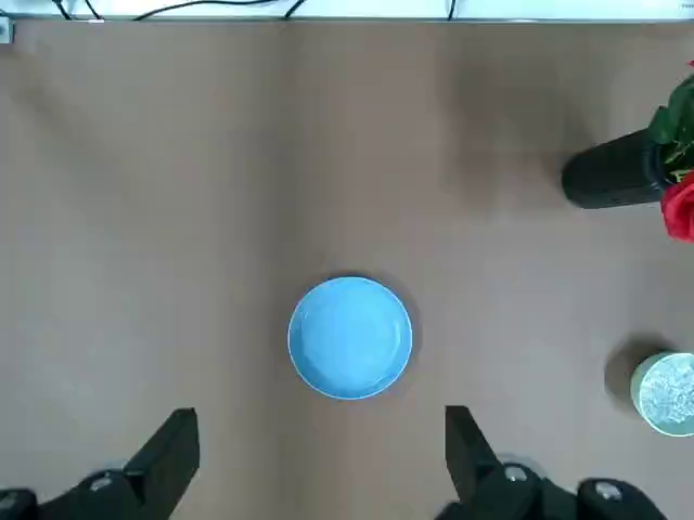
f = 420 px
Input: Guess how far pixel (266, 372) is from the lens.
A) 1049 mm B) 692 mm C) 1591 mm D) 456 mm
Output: B
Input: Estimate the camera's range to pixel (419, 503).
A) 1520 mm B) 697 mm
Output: B
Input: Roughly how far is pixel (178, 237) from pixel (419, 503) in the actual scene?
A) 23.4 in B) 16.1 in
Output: A
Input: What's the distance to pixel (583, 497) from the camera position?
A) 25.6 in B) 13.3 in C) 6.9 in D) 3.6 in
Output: D
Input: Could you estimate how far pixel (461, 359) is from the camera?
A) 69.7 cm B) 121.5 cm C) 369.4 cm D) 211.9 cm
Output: A
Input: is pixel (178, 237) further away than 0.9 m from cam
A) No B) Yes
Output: A
